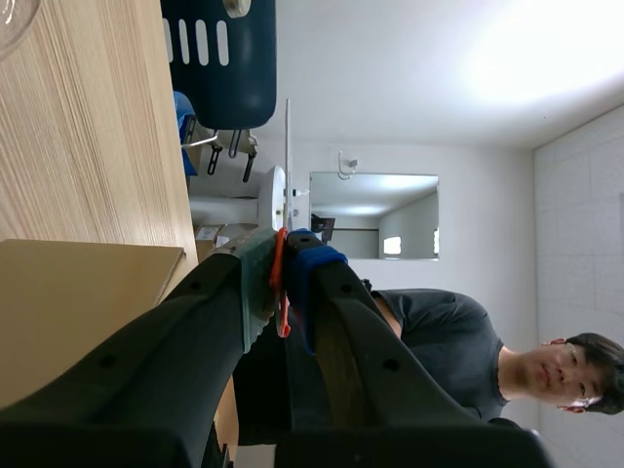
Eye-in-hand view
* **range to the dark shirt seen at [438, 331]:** 0.90 m
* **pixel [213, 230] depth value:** 2.24 m
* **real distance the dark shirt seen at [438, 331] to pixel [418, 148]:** 1.83 m
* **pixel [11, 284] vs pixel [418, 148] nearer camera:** pixel [11, 284]
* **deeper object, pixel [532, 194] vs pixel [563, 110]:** pixel [532, 194]
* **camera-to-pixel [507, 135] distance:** 2.31 m
